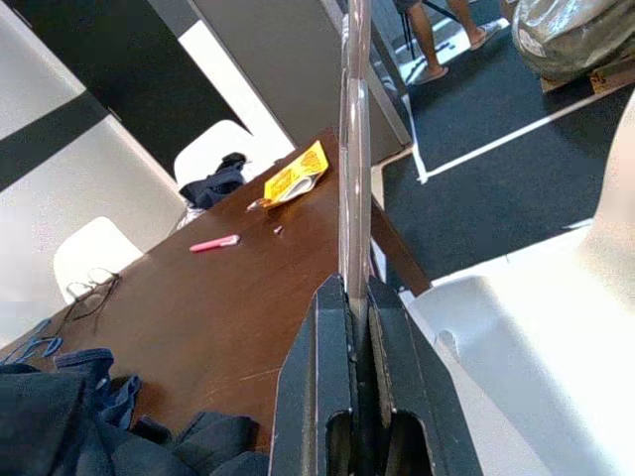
<question>Does the point at (102, 285) or the point at (340, 409) sit farther from the camera? Tell me briefly.</question>
<answer>The point at (102, 285), it's more distant.</answer>
<question>Does the point at (127, 404) or the point at (423, 428) sit farther from the camera? Tell me briefly.</question>
<answer>The point at (127, 404), it's more distant.</answer>
<question>From where this photo was taken, how far away is the point at (407, 415)? Tell me briefly.</question>
<answer>64 millimeters.</answer>
<question>From this vantage point, how far off is the point at (436, 408)? Tell me briefly.</question>
<answer>The point at (436, 408) sits about 66 millimeters away.</answer>
<question>If you measured straight from the point at (407, 415) to the point at (423, 428) with a ruler, what would you get? Tell me briefly.</question>
<answer>About 3 millimeters apart.</answer>
<question>What is the true 3D distance from the point at (359, 399) to the point at (340, 409)? Tell me briefly.</question>
<answer>Looks like 10 millimeters.</answer>
<question>Find the distance between the point at (359, 399) and the camera. Tell me briefly.</question>
<answer>Maybe 73 millimeters.</answer>
<question>Can you measure the point at (102, 285) to the point at (436, 408)? Tell me briefly.</question>
<answer>roughly 990 millimeters</answer>
